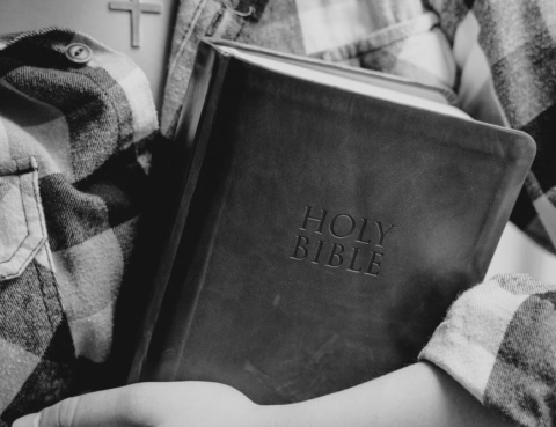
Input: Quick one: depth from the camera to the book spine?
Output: approximately 39.4 centimetres
